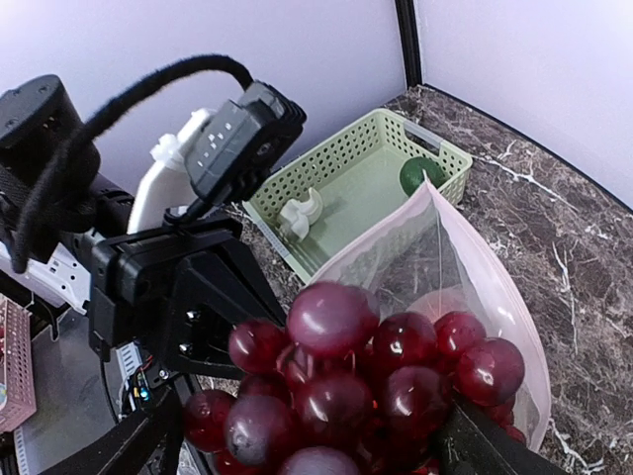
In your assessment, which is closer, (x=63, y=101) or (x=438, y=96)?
(x=63, y=101)

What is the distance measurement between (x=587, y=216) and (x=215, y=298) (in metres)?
0.56

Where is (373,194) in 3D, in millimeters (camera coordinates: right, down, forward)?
(109, -73, 551)

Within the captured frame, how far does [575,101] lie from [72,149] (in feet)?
2.14

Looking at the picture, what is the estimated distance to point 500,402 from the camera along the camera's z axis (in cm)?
7.8

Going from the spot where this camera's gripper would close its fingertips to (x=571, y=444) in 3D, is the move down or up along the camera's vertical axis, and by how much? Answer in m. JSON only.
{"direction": "down", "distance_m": 0.190}

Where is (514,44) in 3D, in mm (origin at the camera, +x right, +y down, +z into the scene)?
(369, -345, 456)

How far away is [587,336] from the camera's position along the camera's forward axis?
324 mm

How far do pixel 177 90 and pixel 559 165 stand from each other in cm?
68.0

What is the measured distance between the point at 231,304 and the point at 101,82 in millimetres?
486

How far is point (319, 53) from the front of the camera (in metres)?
0.60

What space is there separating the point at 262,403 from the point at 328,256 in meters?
0.43

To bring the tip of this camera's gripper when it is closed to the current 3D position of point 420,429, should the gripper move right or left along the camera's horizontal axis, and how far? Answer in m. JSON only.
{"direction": "right", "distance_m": 0.030}

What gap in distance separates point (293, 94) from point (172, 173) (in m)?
0.55

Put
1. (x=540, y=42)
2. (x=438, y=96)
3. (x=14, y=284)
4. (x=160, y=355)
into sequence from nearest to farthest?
(x=160, y=355) → (x=540, y=42) → (x=14, y=284) → (x=438, y=96)

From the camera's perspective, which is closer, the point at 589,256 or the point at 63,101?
the point at 63,101

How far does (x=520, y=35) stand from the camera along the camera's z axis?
1.422 feet

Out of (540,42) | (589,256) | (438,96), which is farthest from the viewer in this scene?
(438,96)

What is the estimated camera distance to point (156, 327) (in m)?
0.15

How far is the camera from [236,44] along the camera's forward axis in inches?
20.04

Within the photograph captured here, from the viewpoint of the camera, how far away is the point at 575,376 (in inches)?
11.96

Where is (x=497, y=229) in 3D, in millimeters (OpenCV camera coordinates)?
(286, -14, 454)

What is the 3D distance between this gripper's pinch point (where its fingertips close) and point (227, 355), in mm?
75

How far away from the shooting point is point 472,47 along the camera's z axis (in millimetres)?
548

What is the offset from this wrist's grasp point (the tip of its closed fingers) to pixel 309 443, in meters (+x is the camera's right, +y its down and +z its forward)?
(0.000, 0.002, -0.016)

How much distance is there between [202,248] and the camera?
0.15 m
